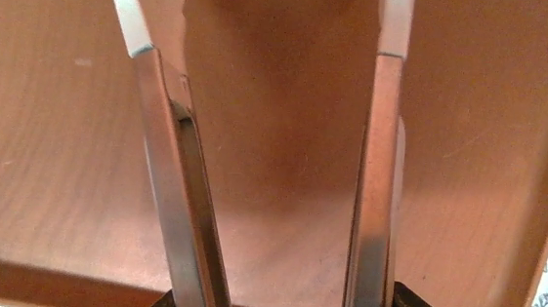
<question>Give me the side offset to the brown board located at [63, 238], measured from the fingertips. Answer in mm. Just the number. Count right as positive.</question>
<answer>-80</answer>
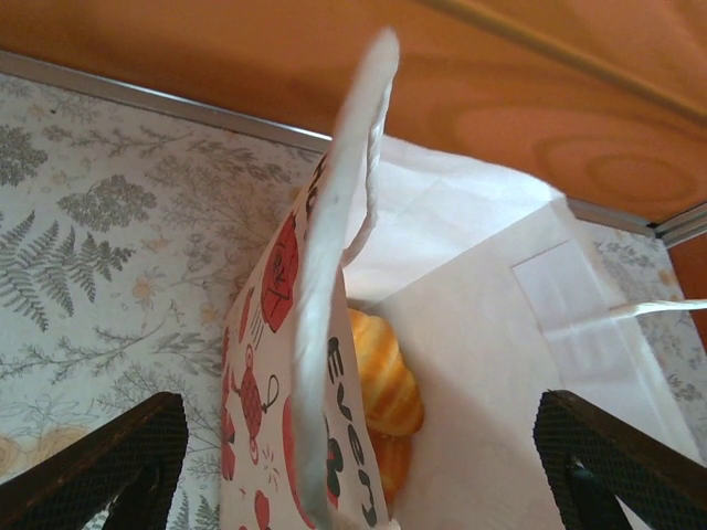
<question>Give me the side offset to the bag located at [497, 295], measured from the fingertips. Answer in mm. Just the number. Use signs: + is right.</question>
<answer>80</answer>
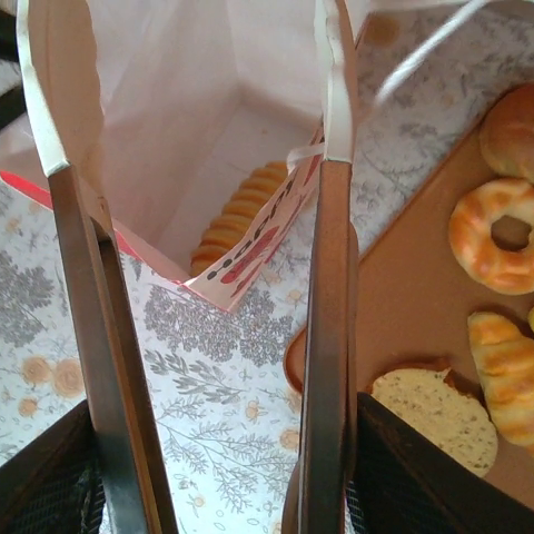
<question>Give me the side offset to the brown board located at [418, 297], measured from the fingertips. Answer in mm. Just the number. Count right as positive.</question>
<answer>186</answer>
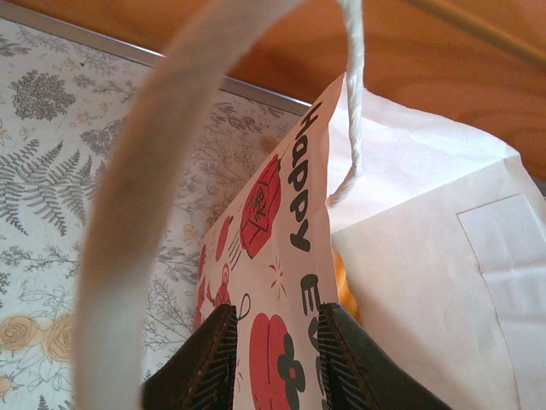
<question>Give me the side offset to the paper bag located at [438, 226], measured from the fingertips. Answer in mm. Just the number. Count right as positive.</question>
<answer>108</answer>
